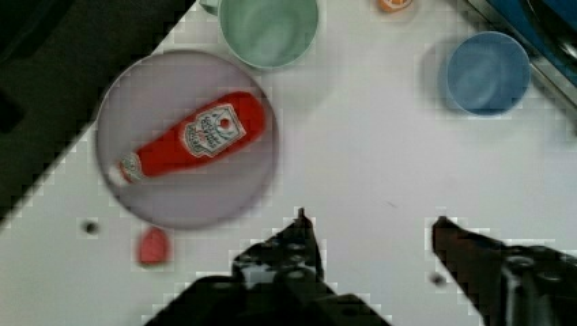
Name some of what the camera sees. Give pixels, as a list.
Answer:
- plate (169, 197)
- red ketchup bottle (187, 139)

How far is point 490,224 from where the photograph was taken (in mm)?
558
